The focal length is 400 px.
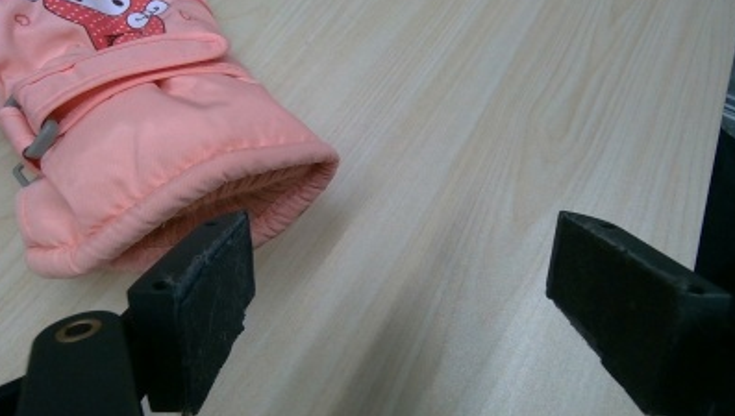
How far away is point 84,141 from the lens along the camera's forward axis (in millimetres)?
110

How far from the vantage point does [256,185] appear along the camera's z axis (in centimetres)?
13.0

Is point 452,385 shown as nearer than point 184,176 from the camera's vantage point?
No

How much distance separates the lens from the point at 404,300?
14.7 cm

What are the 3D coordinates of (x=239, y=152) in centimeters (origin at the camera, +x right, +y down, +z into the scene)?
(-3.6, -1.6, 11.4)

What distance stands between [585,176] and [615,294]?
0.117 metres

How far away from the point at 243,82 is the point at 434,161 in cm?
8.4

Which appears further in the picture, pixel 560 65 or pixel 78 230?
pixel 560 65

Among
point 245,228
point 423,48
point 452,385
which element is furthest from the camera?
point 423,48

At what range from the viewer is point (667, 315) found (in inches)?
2.57

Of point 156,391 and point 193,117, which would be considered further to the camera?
point 193,117

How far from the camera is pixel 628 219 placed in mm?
170

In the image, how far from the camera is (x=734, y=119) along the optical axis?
122.5cm

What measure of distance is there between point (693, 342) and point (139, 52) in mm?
158

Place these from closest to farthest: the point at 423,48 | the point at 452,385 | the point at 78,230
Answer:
1. the point at 78,230
2. the point at 452,385
3. the point at 423,48

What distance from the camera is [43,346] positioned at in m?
0.058

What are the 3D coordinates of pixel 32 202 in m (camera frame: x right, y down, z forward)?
(-0.097, -0.002, 0.114)

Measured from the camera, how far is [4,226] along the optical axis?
5.79 inches

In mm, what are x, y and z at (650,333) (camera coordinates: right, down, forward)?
(49, 22, 69)

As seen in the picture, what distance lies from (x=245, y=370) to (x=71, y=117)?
0.309 ft

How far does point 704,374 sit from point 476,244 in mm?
96

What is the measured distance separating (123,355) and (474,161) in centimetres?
15.2

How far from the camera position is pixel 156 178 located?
10.8 cm
